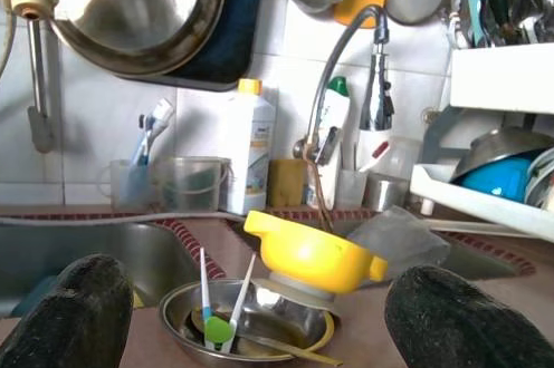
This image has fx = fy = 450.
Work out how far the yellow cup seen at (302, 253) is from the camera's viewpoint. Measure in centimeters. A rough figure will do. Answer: 39 cm.
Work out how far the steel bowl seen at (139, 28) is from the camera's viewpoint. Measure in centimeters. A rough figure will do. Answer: 63 cm.
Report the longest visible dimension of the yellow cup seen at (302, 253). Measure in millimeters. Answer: 117 mm.
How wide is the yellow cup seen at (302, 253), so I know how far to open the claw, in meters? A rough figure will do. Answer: 0.05 m.
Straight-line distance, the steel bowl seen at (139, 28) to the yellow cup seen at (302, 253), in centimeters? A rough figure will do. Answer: 44 cm.
